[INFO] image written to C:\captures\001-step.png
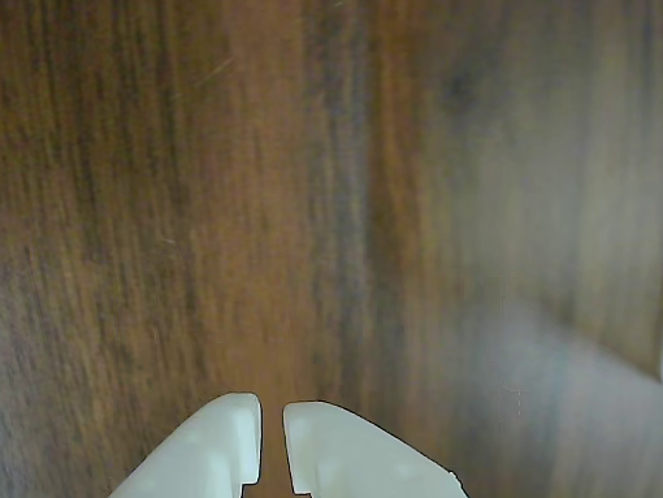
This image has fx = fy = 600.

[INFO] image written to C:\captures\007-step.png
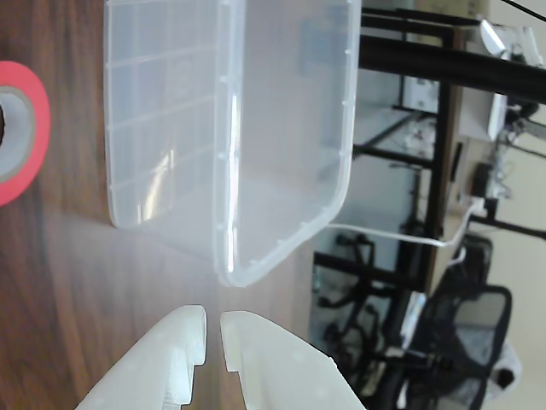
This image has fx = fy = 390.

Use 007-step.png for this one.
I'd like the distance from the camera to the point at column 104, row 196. ~21.0 cm.
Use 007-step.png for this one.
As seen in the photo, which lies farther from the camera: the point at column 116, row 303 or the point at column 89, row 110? The point at column 116, row 303.
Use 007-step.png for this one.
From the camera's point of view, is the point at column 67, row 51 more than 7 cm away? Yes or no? Yes.
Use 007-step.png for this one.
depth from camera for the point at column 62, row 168 ~18.5 cm.
